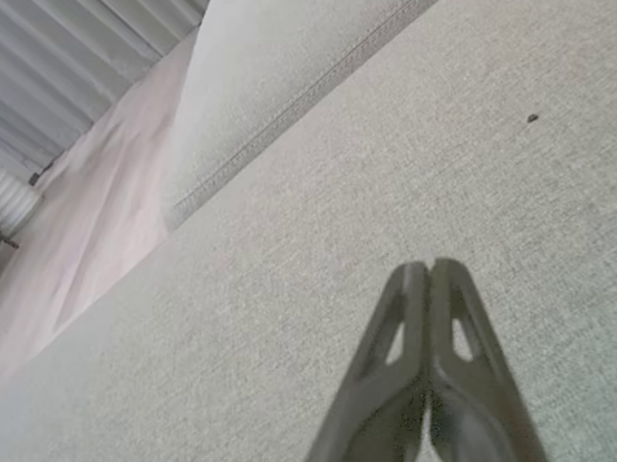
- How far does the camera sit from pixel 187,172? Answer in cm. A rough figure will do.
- Along the camera's viewing axis, pixel 187,172 is 67 centimeters out.
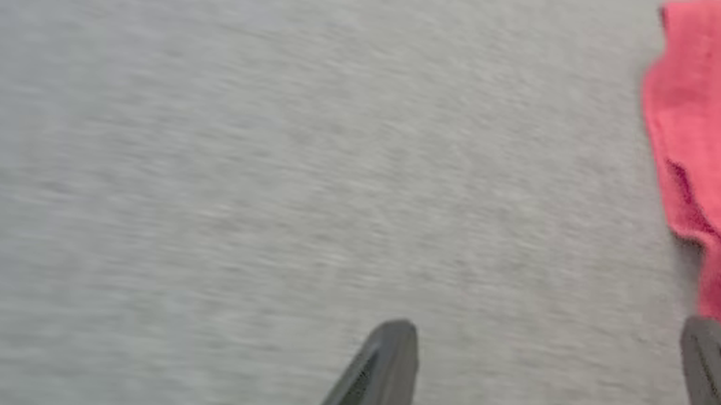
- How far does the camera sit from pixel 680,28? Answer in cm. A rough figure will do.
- Along the camera's viewing axis, pixel 680,28 is 20 centimeters out.
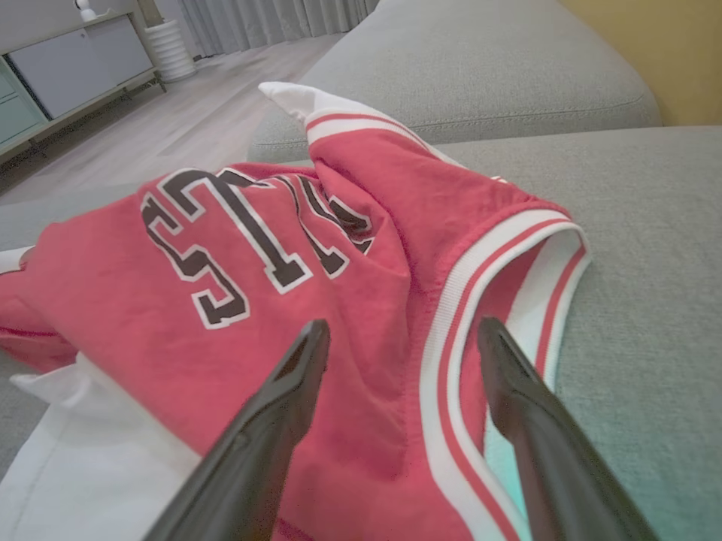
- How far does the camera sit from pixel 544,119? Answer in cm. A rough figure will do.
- Along the camera's viewing axis, pixel 544,119 is 43 centimeters out.
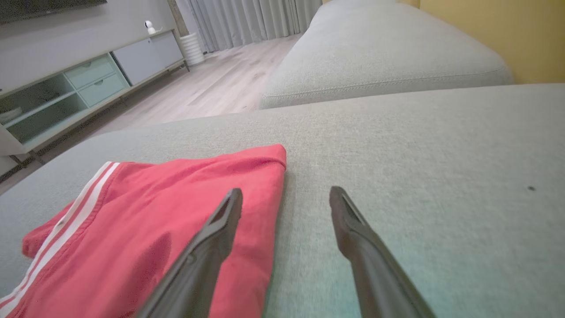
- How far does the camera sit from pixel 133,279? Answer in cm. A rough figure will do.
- Along the camera's viewing axis, pixel 133,279 is 13 centimeters out.
